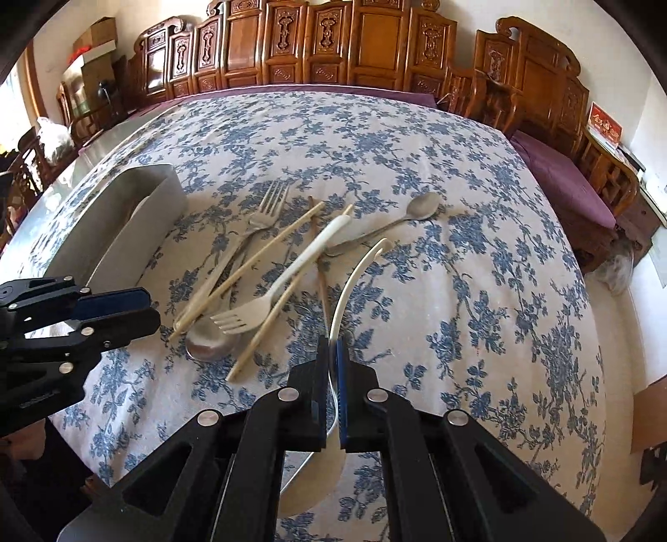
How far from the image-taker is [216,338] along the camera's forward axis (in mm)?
158

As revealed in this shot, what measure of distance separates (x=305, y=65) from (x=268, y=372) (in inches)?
53.06

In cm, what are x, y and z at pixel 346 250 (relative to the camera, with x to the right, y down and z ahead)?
(1.3, -2.8, 23.0)

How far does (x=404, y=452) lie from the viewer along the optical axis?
0.054 meters

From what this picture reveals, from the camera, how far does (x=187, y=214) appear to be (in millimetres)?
260

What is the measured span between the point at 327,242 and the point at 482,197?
0.232m

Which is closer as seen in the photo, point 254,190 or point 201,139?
point 254,190

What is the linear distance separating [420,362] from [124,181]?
40.4 centimetres

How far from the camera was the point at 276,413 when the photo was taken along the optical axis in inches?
2.72

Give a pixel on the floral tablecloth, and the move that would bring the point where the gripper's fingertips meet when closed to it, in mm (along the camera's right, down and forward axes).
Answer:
(459,209), offset (151, -123, 143)

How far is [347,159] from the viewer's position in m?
0.321

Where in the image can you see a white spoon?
[344,297]

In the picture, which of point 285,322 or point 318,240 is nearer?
point 285,322

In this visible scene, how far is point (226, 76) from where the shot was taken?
3.262 ft

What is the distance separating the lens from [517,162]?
0.378m

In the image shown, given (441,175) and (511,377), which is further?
(441,175)

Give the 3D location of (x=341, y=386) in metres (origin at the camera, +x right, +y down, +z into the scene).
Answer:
(0.003, 0.038, 0.087)

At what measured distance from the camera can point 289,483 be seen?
0.413ft

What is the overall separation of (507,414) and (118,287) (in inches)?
13.92
